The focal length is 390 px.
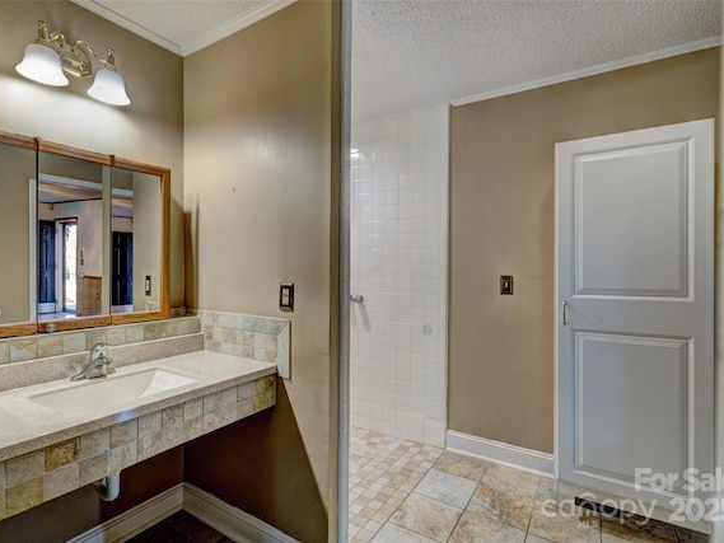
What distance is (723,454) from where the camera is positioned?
252mm

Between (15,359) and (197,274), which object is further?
(197,274)

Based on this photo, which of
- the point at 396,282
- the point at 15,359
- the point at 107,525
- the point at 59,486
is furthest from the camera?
the point at 396,282

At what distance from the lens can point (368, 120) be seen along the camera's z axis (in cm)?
296

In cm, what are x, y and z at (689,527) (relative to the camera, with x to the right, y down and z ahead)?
(151, 118, 181)

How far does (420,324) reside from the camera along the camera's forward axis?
274 centimetres

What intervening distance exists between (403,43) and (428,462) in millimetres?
2421

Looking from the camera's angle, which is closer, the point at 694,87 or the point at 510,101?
the point at 694,87

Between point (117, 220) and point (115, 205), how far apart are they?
69 mm

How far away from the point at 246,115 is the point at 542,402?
2271 mm

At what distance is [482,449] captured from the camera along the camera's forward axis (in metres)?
2.51

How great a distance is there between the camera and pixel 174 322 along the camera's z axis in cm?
192

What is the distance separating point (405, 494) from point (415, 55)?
93.2 inches

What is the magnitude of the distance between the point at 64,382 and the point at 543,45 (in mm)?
2626

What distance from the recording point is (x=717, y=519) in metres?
0.28

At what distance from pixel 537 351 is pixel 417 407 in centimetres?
92

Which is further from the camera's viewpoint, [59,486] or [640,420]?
[640,420]

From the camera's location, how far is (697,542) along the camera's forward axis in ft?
5.86

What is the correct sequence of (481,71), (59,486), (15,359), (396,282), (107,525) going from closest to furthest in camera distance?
1. (59,486)
2. (15,359)
3. (107,525)
4. (481,71)
5. (396,282)

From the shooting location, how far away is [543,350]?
7.57ft

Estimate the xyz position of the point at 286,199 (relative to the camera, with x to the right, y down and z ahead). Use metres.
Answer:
(-0.33, -0.32, 1.69)

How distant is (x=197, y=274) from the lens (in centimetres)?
202

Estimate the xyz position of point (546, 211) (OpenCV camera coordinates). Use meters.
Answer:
(1.08, -0.35, 2.29)
